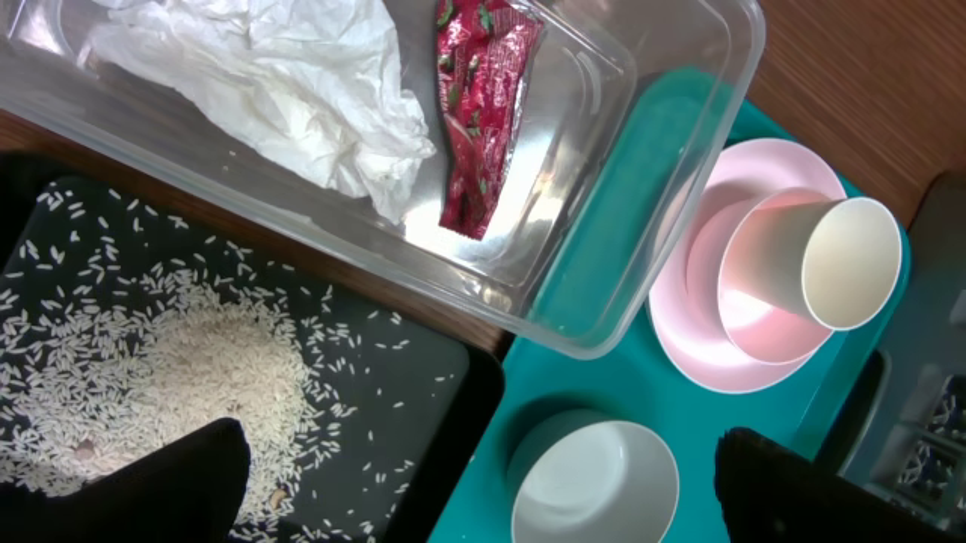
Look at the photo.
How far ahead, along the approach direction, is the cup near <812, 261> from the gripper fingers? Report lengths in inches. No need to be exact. That'd be 8 in.
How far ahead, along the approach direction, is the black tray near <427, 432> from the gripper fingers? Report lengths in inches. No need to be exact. That'd be 7 in.
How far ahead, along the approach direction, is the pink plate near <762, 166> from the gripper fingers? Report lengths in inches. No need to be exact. That'd be 11 in.
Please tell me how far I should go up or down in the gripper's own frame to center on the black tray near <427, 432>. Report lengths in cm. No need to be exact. It's 16 cm down in the gripper's frame.
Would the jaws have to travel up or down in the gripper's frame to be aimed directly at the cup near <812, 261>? Move the gripper down.
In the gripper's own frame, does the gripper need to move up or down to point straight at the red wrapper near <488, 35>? It's up.
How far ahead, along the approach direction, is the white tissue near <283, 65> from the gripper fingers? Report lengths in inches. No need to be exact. That'd be 7 in.
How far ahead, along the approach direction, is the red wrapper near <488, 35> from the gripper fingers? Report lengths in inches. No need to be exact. That'd be 8 in.
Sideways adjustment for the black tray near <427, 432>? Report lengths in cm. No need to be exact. It comes to 4 cm to the left.
